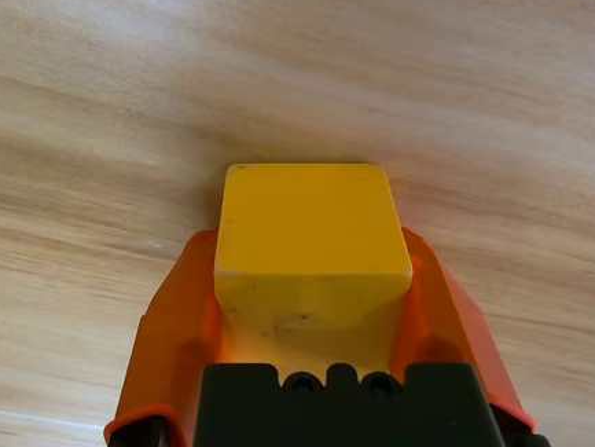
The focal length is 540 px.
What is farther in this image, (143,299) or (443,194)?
(143,299)

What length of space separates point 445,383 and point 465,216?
7.7 centimetres

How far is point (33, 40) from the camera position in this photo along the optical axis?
11.3cm

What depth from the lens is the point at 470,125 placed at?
0.13 meters

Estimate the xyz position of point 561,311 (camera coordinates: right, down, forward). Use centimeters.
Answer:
(8.5, 2.8, 17.6)

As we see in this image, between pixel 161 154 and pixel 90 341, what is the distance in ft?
0.26

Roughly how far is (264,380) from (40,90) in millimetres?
85

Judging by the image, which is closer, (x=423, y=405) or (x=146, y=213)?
(x=423, y=405)

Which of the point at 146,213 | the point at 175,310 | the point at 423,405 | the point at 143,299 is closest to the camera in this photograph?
the point at 423,405

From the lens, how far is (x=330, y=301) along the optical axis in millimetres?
117

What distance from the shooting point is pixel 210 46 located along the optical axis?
0.12m

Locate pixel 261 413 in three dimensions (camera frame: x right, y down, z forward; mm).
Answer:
(-5, 26, 75)

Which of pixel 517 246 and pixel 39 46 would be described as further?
pixel 517 246

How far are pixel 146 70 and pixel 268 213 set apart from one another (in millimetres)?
42

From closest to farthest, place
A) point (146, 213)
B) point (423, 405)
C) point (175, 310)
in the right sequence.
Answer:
point (423, 405) < point (175, 310) < point (146, 213)

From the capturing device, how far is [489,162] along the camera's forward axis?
13.8 cm

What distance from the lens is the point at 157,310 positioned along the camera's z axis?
0.11m

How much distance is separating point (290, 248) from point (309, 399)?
0.04m

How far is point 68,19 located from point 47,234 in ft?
0.20

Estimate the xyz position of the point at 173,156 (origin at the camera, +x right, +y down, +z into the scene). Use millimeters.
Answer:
(-31, -17, 133)

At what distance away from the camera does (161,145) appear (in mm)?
130

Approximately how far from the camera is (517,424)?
0.303 ft

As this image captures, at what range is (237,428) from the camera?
0.07 metres
